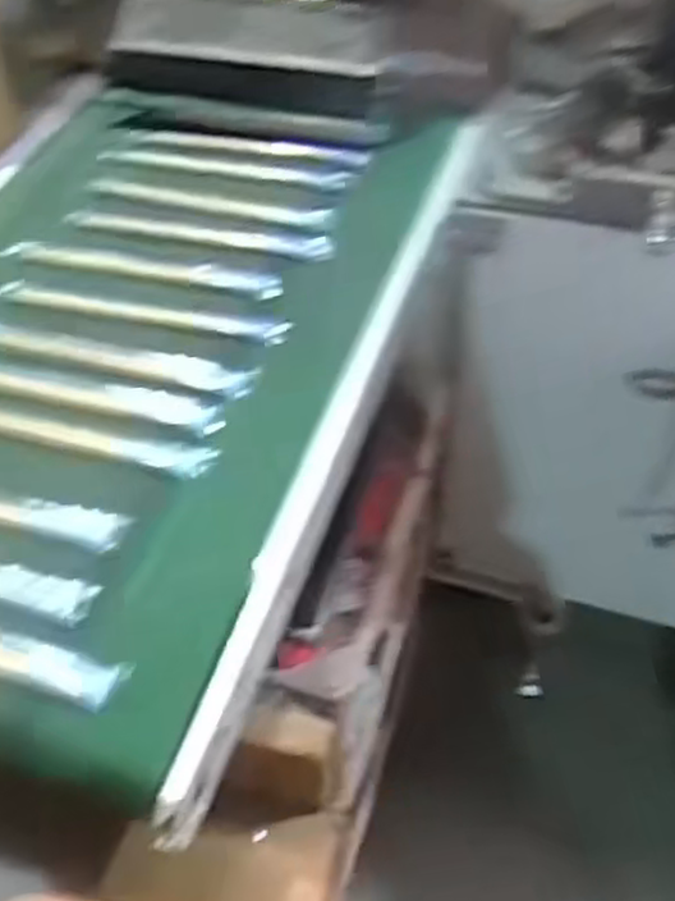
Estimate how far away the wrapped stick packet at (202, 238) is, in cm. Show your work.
Endpoints: (70, 222), (332, 250)
Actual size ~ 21.4 cm
Size in pixels = sqrt((332 - 70)**2 + (250 - 222)**2) = 263 px
Focal length ~ 920 px
Distance from the camera = focal length * actual size / size in pixels = 920 * 21.4 / 263 = 74.9 cm
